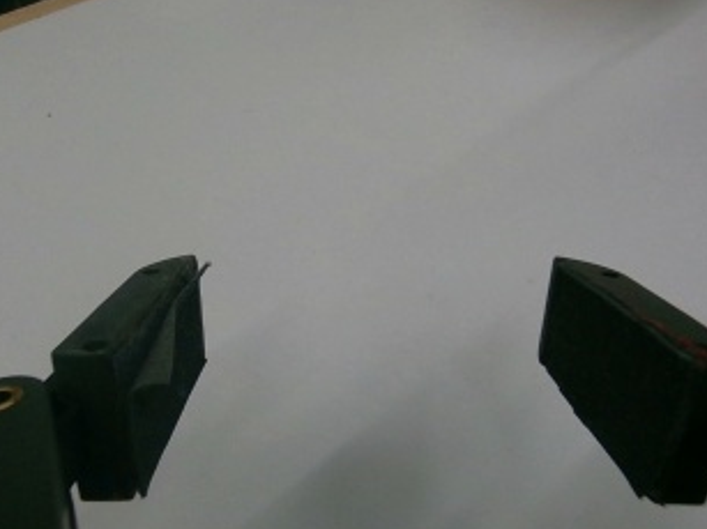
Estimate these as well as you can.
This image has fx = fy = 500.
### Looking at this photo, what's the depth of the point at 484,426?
Close to 0.134 m.

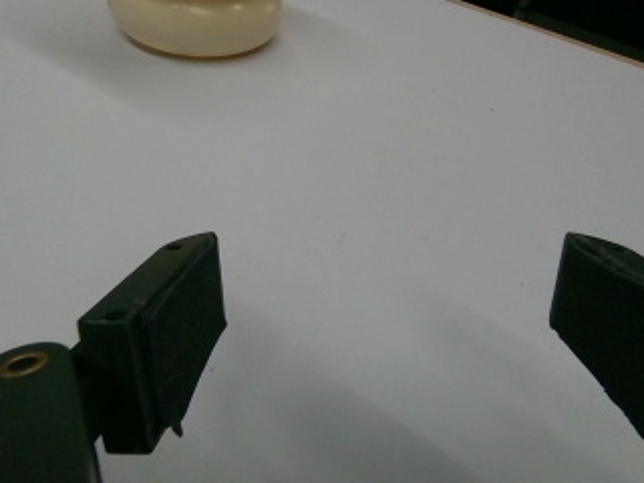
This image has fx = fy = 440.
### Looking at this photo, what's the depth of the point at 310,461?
Close to 0.118 m.

